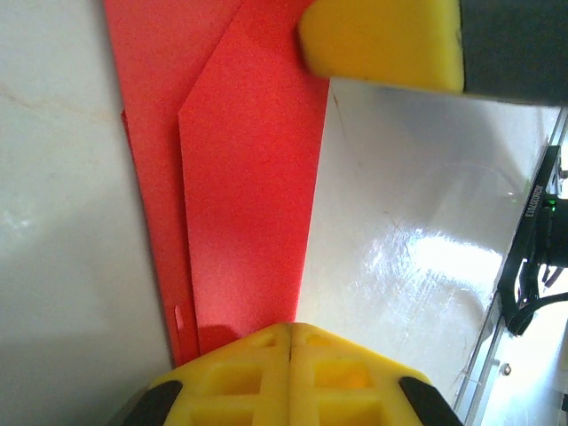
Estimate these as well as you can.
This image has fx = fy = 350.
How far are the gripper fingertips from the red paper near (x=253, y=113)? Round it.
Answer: Around 6 centimeters to the red paper near (x=253, y=113).
